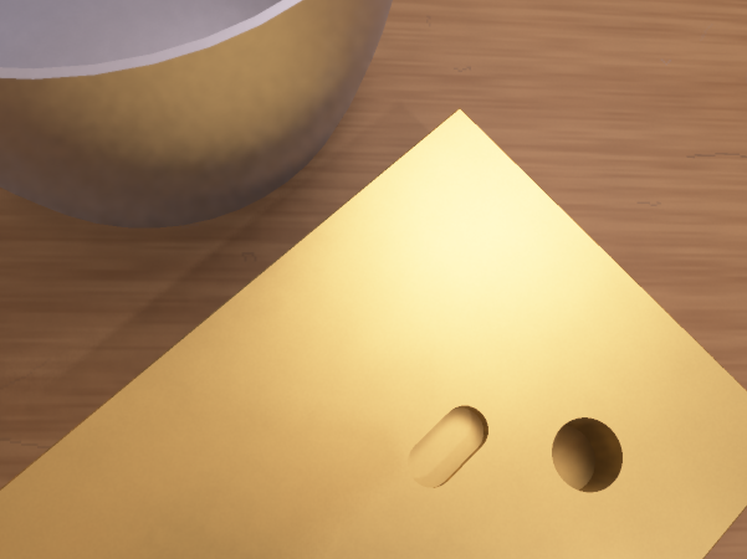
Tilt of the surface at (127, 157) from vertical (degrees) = 3 degrees
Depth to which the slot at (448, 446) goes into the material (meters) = 0.006 metres
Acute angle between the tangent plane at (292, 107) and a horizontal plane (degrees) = 87 degrees
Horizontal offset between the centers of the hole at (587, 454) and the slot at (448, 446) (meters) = 0.037 metres
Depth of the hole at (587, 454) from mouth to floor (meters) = 0.021 metres
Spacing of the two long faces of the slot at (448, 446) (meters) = 0.012 metres
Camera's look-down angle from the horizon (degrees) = 74 degrees
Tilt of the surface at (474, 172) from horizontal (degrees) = 0 degrees
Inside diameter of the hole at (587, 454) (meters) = 0.019 metres
